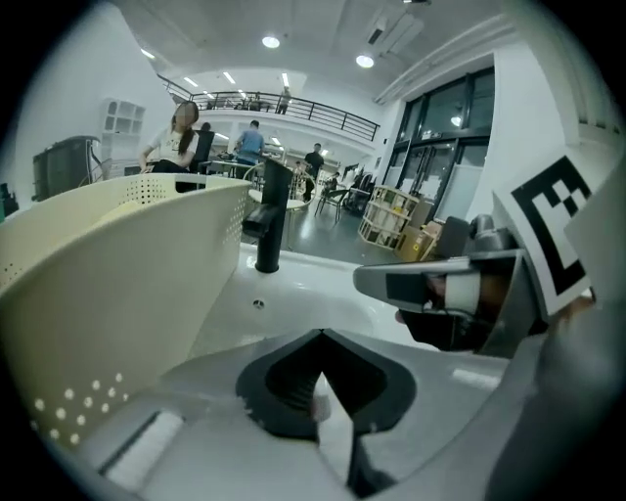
### For this image, determine the depth of point (x=394, y=293).
10.0 cm

### Compute the depth of point (x=385, y=280) in camera coordinates.
10.7 cm

### What is the direct line distance between point (x=235, y=197) and point (x=230, y=287)?
13.5 cm

### Estimate the depth separation of point (x=298, y=234) relative to point (x=230, y=287).
162.2 cm

